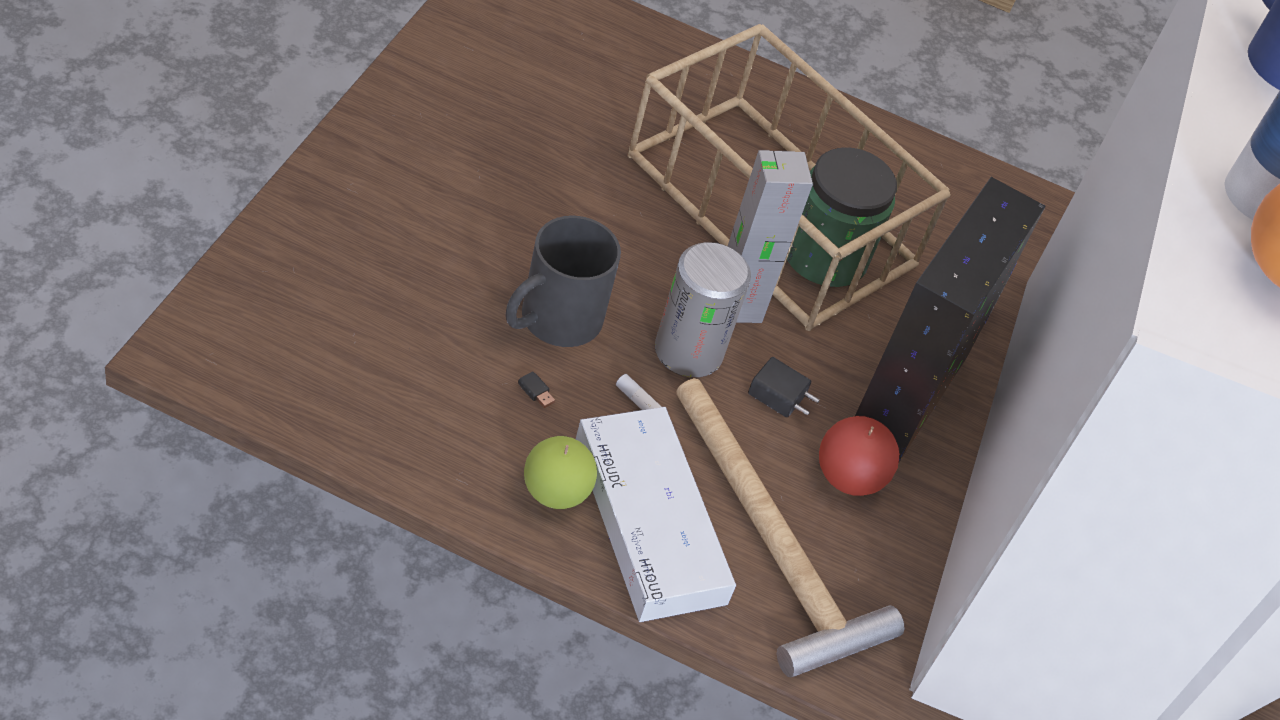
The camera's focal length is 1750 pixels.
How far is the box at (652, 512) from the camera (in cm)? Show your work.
Real size ≈ 8.7 cm
Opposite edges: (606, 529), (700, 495)
Apparent size = sqrt((700 - 606)^2 + (529 - 495)^2) = 100 px
Depth = focal length * real size / apparent size = 1750 * 8.7 / 100 = 152.2 cm
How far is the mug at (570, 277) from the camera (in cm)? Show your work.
Real size ≈ 12.0 cm
Opposite edges: (544, 340), (595, 221)
Apparent size = sqrt((595 - 544)^2 + (340 - 221)^2) = 129 px
Depth = focal length * real size / apparent size = 1750 * 12.0 / 129 = 162.8 cm
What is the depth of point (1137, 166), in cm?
135.5
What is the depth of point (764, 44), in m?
2.90
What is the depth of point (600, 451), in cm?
151.3
